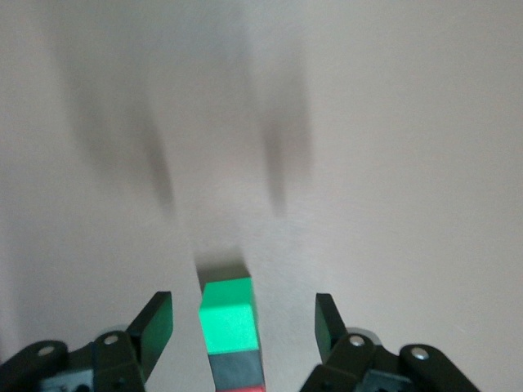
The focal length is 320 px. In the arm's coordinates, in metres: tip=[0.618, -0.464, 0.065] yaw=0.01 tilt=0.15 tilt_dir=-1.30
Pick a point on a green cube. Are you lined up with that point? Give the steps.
Green cube: pixel (229, 322)
Spot straight below the gripper: (244, 301)
Gap right in the image ≈ -0.009 m
Gap up in the image ≈ -0.011 m
Image right, in the arm's axes = (cos(yaw), sin(yaw)) = (cos(0.01), sin(0.01)) = (1.000, 0.010)
Image up, in the arm's axes = (-sin(yaw), cos(yaw)) = (-0.010, 1.000)
Move = gap right * image right + gap up * image up = -0.009 * (1.000, 0.010) + (-0.011) * (-0.010, 1.000) = (-0.009, -0.011) m
Goal = tip + move = (0.618, -0.464) + (-0.009, -0.011) = (0.609, -0.475) m
Distance to move = sqrt((-0.009)^2 + (-0.011)^2) = 0.014 m
Lined up (within 0.02 m)? 0.014 < 0.02, so yes
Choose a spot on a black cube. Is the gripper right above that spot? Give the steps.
Black cube: pixel (238, 371)
Spot straight below the gripper: (244, 301)
Gap right in the image ≈ -0.005 m
Gap up in the image ≈ -0.045 m
Image right, in the arm's axes = (cos(yaw), sin(yaw)) = (cos(0.01), sin(0.01)) = (1.000, 0.010)
Image up, in the arm's axes = (-sin(yaw), cos(yaw)) = (-0.010, 1.000)
Move = gap right * image right + gap up * image up = -0.005 * (1.000, 0.010) + (-0.045) * (-0.010, 1.000) = (-0.005, -0.045) m
Goal = tip + move = (0.618, -0.464) + (-0.005, -0.045) = (0.613, -0.509) m
Distance to move = sqrt((-0.005)^2 + (-0.045)^2) = 0.045 m
Lined up (within 0.02 m)? 0.045 >= 0.02, so no
